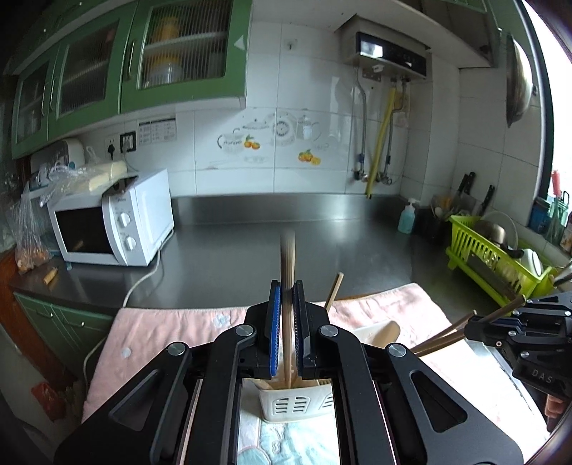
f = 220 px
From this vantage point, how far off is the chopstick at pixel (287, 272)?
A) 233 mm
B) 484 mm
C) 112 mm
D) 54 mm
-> C)
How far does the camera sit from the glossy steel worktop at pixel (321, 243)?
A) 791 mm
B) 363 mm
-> A)
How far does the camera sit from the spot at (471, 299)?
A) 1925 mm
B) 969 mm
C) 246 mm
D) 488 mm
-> D)
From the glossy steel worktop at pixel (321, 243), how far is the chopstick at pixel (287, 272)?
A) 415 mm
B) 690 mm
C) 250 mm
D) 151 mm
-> B)
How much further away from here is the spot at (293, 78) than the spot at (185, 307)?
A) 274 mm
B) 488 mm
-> A)
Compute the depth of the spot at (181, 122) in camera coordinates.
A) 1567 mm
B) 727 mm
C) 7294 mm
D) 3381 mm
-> B)
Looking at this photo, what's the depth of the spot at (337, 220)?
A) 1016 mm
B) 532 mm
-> A)
